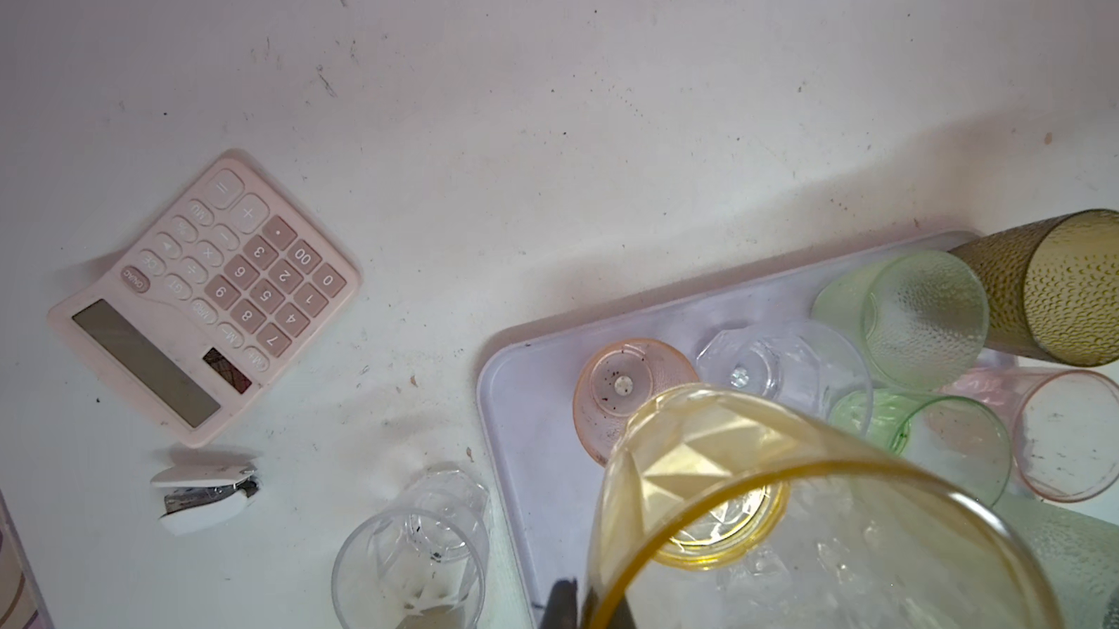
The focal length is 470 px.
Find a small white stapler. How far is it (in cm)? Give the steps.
Pixel: (211, 493)
Opposite edges: (200, 466), (214, 524)
Size in pixels = √((214 - 200)² + (524 - 466)²) = 60 px
True size ≈ 3.8 cm
Depth = focal length × true size / size in pixels = 470 × 3.8 / 60 = 29.8 cm
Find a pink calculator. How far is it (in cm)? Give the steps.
Pixel: (216, 300)
Opposite edges: (144, 235), (278, 376)
Size in pixels = √((278 - 144)² + (376 - 235)²) = 195 px
True size ≈ 12.0 cm
Depth = focal length × true size / size in pixels = 470 × 12.0 / 195 = 28.9 cm
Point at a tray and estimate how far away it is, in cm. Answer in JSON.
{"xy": [548, 476], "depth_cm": 34.2}
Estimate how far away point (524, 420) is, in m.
0.338
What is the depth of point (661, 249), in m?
0.335
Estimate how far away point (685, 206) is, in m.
0.334
